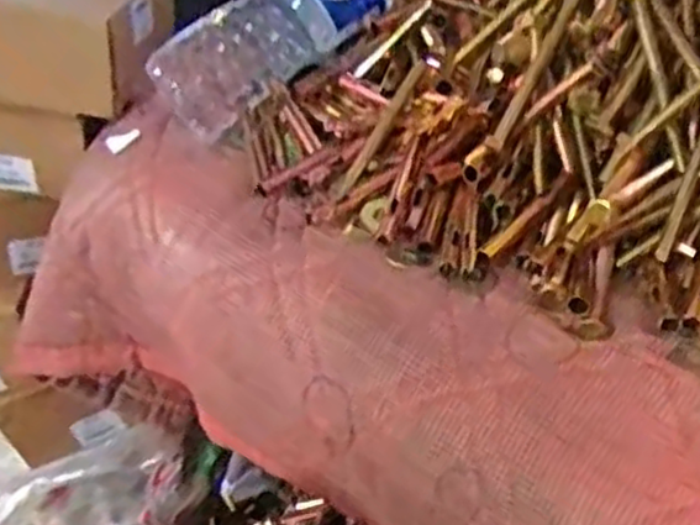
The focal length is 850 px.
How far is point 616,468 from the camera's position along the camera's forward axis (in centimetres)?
36.1

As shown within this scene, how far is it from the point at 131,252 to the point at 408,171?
7.80 inches

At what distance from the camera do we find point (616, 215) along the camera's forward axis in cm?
44.4

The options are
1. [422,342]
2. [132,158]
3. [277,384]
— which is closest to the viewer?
[422,342]

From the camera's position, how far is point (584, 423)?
15.14 inches

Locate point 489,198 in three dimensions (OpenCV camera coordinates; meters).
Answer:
(0.082, -0.037, 0.495)

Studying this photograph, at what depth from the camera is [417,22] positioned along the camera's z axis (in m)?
0.588

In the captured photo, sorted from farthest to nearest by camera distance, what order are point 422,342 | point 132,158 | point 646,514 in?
point 132,158 > point 422,342 > point 646,514

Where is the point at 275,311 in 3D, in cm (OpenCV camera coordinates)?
(-3.9, 2.9, 50.3)

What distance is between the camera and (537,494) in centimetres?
37.1

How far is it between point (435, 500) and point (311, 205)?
201 millimetres

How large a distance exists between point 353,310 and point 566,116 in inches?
6.79

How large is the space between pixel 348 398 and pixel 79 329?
28.2cm

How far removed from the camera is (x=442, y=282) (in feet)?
1.576

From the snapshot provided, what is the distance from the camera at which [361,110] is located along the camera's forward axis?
56.2 cm

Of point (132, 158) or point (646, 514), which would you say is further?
point (132, 158)

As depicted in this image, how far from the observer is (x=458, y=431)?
0.412 metres

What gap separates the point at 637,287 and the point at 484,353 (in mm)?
95

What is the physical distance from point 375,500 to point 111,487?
1.301 feet

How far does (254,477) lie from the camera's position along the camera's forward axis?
38.88 inches

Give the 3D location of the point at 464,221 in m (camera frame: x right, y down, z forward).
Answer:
(0.068, -0.023, 0.497)

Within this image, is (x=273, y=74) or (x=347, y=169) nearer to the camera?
(x=347, y=169)

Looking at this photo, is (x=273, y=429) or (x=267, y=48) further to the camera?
(x=267, y=48)
